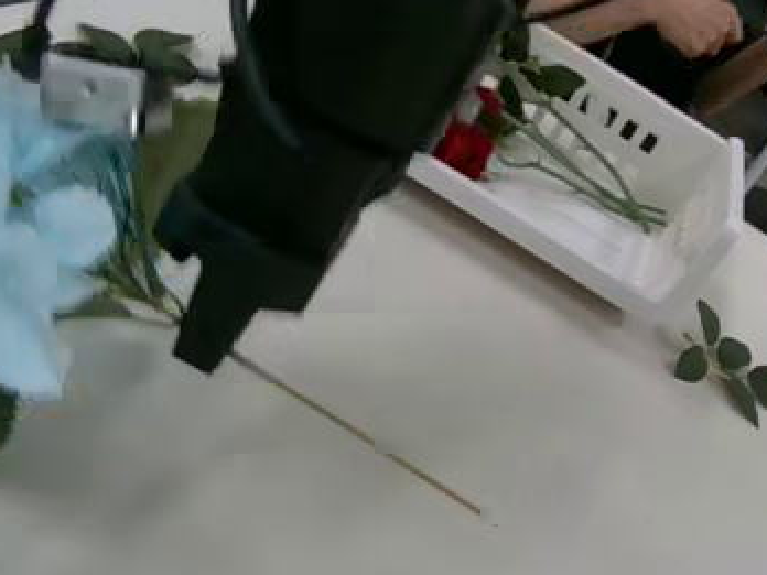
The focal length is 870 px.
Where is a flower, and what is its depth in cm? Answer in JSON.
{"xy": [12, 265], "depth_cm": 30.6}
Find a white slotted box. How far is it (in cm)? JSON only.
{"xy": [679, 177], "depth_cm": 88.8}
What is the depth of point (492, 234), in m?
0.733
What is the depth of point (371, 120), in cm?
30.3
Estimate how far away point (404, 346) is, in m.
0.563
